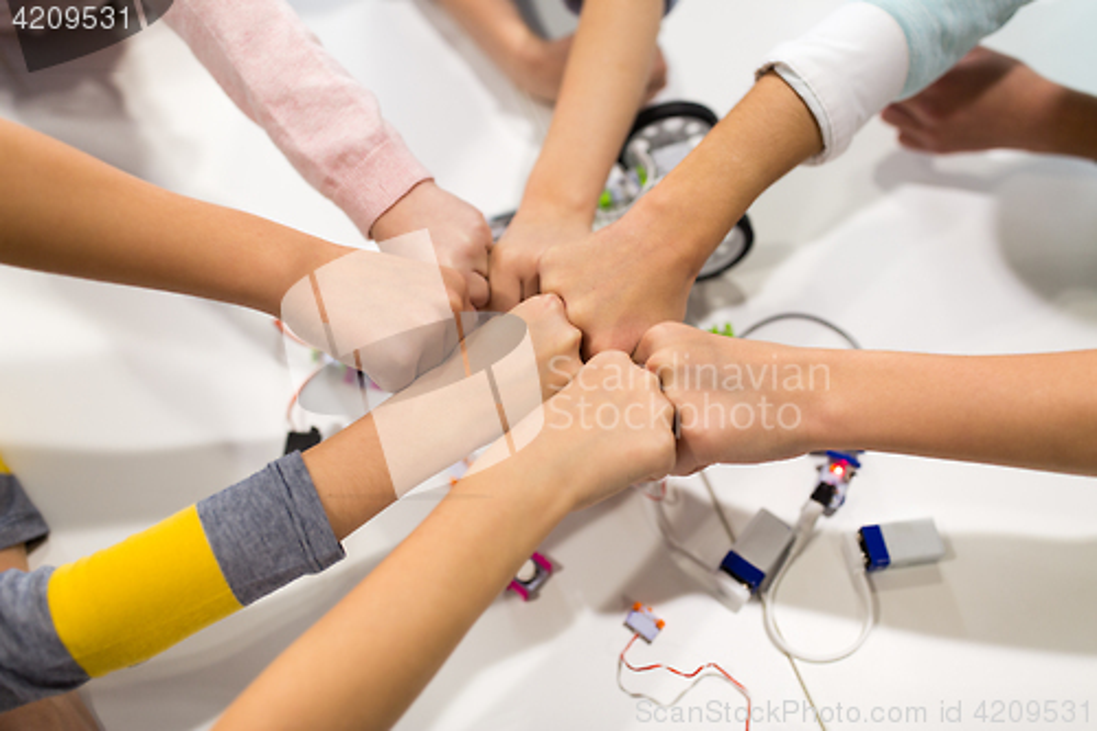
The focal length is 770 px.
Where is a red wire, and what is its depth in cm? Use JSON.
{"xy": [690, 675], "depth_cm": 47.2}
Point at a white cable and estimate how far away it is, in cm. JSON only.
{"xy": [779, 578], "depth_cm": 49.4}
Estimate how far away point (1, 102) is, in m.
0.726
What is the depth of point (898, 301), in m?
0.569
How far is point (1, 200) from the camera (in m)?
0.428
